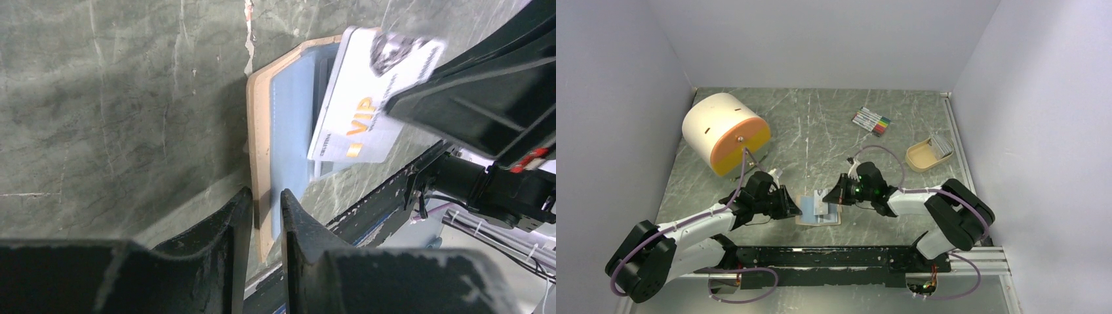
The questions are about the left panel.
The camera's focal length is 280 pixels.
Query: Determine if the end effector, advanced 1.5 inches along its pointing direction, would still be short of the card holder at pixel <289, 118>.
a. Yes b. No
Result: b
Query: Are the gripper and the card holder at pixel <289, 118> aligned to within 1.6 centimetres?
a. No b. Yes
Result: a
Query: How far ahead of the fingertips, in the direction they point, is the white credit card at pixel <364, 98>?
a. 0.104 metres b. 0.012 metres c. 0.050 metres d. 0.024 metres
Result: c
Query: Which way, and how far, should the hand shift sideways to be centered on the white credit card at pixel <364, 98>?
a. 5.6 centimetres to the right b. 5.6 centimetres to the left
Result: a
